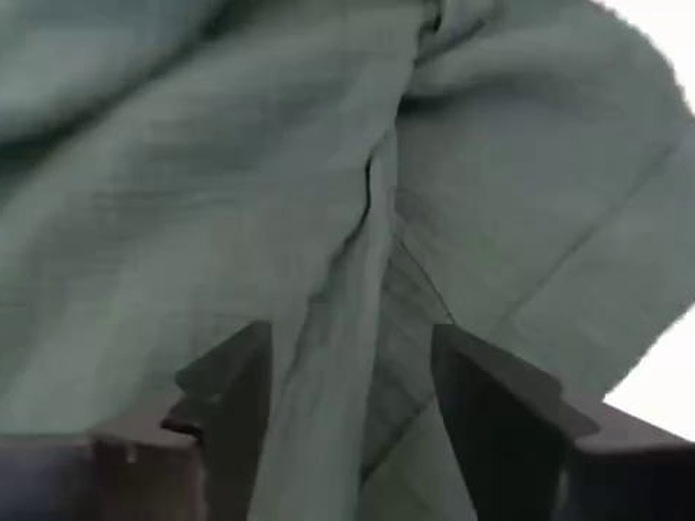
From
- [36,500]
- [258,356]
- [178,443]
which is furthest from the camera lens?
[258,356]

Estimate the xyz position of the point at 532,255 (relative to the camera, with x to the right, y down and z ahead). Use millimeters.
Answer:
(58, -2, 155)

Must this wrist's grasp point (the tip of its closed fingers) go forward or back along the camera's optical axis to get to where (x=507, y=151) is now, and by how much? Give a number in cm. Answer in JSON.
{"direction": "forward", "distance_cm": 5.7}

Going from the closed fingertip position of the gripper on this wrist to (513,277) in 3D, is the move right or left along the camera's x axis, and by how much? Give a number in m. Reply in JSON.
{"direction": "right", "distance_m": 0.051}

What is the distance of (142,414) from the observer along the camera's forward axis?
0.062 meters

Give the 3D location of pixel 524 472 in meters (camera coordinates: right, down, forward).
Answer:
(0.026, 0.031, 0.070)

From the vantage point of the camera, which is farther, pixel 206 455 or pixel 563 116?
pixel 563 116

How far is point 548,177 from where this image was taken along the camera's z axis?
0.542 feet

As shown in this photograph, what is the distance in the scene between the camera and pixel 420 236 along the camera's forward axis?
155 mm

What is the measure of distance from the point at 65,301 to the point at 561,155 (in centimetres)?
16.7

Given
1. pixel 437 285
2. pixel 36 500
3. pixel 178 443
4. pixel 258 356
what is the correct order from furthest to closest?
pixel 437 285, pixel 258 356, pixel 178 443, pixel 36 500

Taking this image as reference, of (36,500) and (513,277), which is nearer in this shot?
(36,500)

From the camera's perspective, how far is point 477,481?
0.281 ft

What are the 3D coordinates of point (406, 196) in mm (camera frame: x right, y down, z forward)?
(19, -21, 159)

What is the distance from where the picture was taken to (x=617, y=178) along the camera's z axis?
0.552 feet

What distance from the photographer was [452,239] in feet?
0.506

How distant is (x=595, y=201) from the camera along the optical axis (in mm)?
164

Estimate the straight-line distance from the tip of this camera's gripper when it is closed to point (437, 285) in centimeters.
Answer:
4.9

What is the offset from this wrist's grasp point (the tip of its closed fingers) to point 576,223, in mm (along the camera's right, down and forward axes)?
(74, -31, 51)

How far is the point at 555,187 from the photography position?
164 mm

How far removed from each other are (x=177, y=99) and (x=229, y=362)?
0.091 meters

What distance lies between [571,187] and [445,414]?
0.339ft

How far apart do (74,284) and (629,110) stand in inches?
7.57

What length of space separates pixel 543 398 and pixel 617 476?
1.8 cm

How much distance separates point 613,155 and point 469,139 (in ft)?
0.165

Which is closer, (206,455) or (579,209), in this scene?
(206,455)

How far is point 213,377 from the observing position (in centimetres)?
7.4
